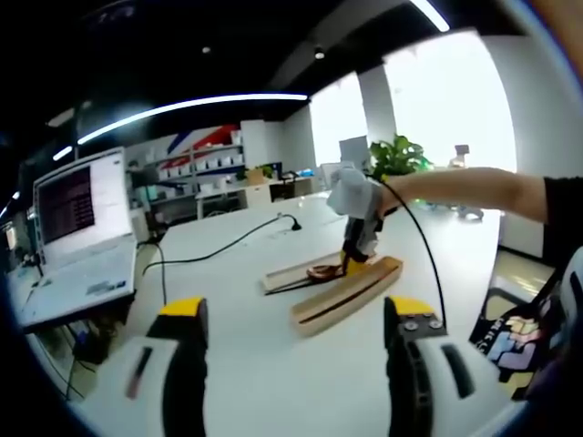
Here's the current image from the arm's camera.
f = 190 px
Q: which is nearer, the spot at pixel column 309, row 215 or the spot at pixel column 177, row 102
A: The spot at pixel column 309, row 215.
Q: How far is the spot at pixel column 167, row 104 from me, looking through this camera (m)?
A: 2.53 m.
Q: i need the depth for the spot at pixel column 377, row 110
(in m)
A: 2.45 m.
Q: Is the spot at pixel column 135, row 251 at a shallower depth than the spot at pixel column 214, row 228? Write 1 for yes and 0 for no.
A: 1
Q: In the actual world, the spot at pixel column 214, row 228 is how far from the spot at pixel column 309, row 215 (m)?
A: 0.44 m.
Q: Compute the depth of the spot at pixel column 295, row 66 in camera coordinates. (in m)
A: 2.56 m.
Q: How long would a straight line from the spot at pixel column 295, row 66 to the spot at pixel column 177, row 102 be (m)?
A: 2.25 m.
